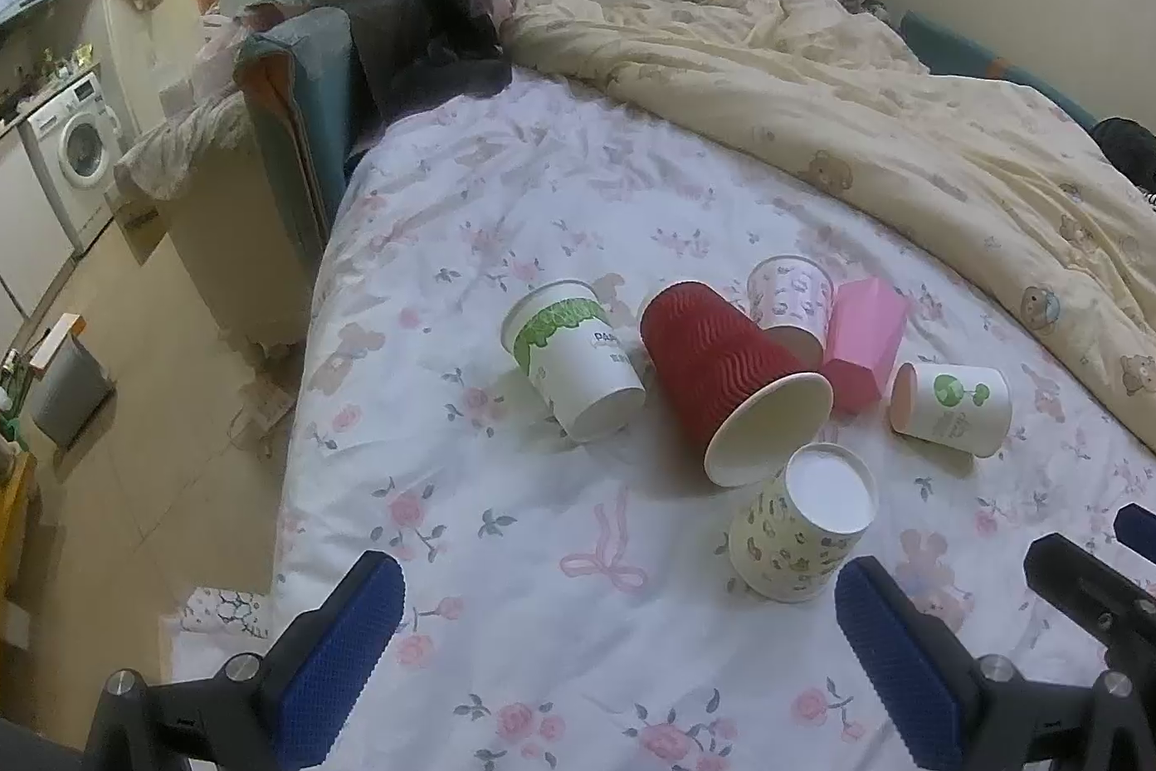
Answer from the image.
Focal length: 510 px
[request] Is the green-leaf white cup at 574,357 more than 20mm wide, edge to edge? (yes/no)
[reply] Yes
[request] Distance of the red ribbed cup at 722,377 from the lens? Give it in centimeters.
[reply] 26.9
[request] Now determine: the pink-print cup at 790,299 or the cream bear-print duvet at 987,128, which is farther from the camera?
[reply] cream bear-print duvet
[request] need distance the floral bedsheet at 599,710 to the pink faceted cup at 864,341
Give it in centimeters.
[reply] 28.6
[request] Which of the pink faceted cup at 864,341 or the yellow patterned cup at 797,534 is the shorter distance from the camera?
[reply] yellow patterned cup
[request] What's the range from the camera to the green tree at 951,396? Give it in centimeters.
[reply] 29.9
